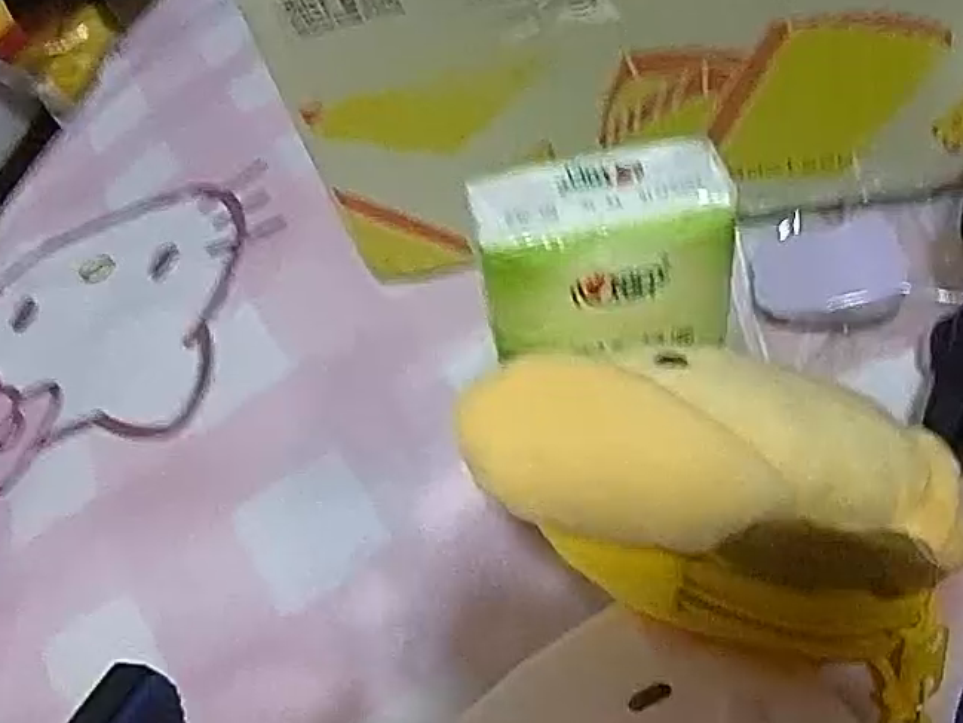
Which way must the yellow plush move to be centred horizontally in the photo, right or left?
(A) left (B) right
(A)
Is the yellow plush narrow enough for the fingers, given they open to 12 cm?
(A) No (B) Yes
(B)
